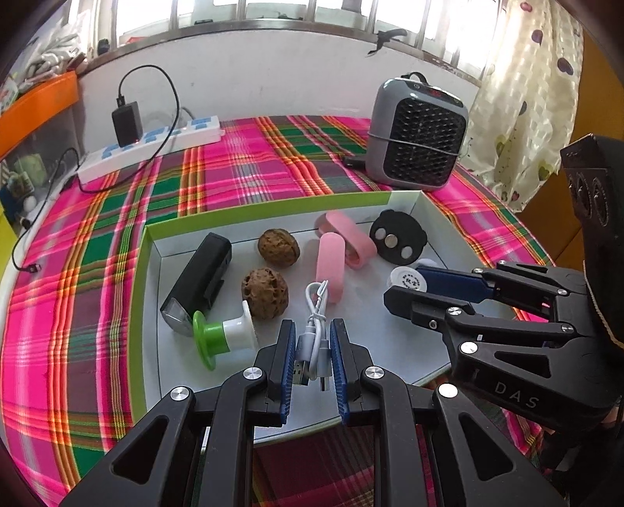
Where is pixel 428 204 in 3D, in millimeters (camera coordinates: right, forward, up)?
(108, 199, 56)

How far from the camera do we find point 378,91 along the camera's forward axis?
196 mm

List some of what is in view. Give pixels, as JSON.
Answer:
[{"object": "white cable", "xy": [318, 331]}]

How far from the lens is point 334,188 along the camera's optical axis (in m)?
0.251

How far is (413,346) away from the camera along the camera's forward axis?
145 mm

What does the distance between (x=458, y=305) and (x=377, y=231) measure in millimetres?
101

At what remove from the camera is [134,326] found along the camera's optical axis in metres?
0.100

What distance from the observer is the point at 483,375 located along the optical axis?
6.3cm

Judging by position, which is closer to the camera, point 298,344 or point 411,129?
point 298,344

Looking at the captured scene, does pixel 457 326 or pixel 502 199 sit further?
pixel 502 199

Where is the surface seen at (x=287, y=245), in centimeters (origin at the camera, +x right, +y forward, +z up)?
(-1.6, 15.9, 1.3)

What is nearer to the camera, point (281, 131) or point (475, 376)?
point (475, 376)

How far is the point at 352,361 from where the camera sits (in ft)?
0.276

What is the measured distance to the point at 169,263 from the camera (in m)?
0.163

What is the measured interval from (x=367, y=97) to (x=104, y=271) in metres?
0.591

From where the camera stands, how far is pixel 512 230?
0.265 metres

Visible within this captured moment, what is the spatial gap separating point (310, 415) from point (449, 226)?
0.179 m

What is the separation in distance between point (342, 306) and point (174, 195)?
0.665 ft
